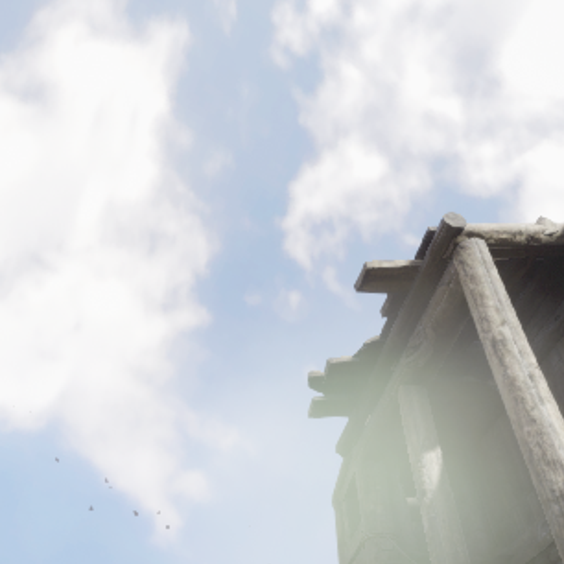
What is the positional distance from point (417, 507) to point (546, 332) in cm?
508

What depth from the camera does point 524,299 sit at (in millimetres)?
9543

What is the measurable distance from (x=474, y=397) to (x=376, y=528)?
9.02 feet

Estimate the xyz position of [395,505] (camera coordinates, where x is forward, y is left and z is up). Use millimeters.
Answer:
(9955, -1933, -3891)

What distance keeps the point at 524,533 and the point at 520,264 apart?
13.5ft

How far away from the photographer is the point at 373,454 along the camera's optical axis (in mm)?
10327

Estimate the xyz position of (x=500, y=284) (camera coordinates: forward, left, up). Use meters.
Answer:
(7.48, -2.49, -0.13)

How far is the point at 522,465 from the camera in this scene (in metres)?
9.69

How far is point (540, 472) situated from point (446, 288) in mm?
3176

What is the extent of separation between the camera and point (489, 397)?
404 inches

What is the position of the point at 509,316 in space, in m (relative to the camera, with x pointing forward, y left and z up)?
(7.01, -2.46, -0.47)

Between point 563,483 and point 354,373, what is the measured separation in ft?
16.3

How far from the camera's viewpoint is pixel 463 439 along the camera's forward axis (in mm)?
11285

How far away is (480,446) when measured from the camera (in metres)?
11.1

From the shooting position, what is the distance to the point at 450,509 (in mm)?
7441

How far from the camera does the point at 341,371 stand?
989 cm

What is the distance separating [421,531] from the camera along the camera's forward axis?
39.5 feet

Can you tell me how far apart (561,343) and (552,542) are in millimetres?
2908
